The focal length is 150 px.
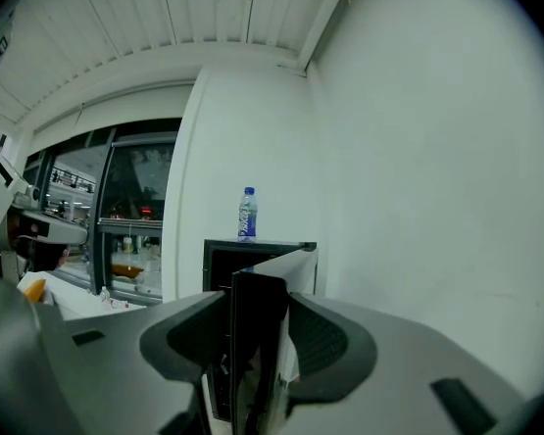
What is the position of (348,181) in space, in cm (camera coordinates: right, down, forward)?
(43.3, -20.2, 78.5)

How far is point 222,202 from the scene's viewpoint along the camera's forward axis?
2.805 feet

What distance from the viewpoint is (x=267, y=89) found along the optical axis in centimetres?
103.4

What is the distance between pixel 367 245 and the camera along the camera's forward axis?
635 mm

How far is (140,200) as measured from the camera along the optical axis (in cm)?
100.9

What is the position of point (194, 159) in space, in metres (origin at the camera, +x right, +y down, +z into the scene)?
(-0.496, -0.383, 0.851)

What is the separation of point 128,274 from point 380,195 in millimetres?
2194

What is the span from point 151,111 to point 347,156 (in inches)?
68.04

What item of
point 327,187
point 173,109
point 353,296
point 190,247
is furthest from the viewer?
point 173,109

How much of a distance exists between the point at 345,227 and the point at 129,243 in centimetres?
171.8

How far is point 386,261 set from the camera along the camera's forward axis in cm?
52.0

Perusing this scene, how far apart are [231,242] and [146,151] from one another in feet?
4.482

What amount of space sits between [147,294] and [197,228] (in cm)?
97.1

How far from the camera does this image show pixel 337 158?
87.7cm

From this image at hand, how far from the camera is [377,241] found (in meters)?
0.579

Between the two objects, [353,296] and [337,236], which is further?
[337,236]

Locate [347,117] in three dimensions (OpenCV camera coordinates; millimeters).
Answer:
(468, -613, 764)

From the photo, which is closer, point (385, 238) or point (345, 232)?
point (385, 238)

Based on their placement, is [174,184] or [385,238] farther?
[174,184]

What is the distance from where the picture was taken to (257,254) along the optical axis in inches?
19.46

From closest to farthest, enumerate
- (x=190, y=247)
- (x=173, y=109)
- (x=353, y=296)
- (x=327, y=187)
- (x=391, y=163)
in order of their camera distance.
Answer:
1. (x=391, y=163)
2. (x=353, y=296)
3. (x=190, y=247)
4. (x=327, y=187)
5. (x=173, y=109)

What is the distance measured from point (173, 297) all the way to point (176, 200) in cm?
59.5

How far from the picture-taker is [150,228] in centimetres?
93.2
